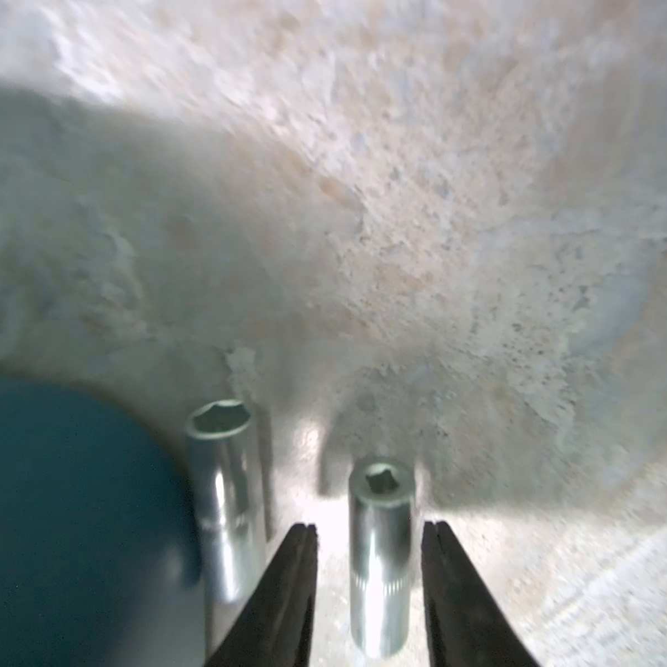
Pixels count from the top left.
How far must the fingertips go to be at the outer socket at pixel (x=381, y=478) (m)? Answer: 0.017m
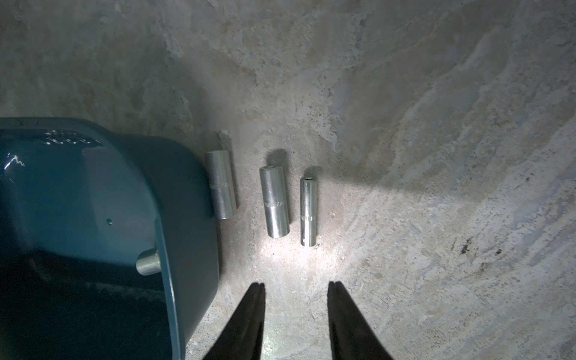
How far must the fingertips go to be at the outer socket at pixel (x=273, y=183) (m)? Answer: 0.063m
